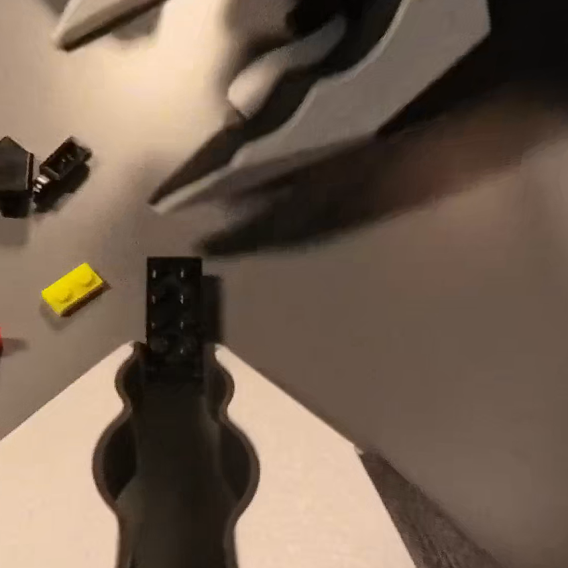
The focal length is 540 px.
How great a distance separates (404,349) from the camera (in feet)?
0.588

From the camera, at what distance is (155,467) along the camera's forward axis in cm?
13.5

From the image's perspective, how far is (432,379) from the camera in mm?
177

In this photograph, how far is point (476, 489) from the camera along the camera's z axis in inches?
6.41

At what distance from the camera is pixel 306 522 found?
0.077 meters

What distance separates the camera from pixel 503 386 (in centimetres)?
18.4
